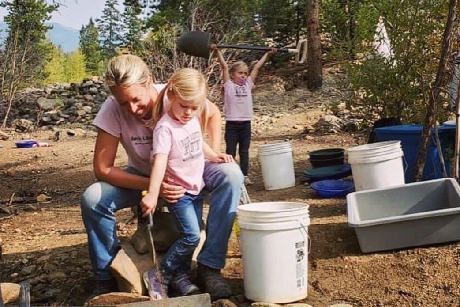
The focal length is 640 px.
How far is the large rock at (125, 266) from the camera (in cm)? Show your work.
Edge pixels: (124, 243), (132, 293)
Physical span ≈ 25.6 cm
Apparent span = √((132 − 124)² + (293 − 243)²) = 51 px
Distance from the camera = focal length × physical span / apparent span = 640 × 25.6 / 51 = 321.3 cm
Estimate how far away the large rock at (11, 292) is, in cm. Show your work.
Edge pixels: (9, 282), (9, 303)
Physical span ≈ 11.1 cm
Apparent span = 303 − 282 = 21 px
Distance from the camera = focal length × physical span / apparent span = 640 × 11.1 / 21 = 338.3 cm
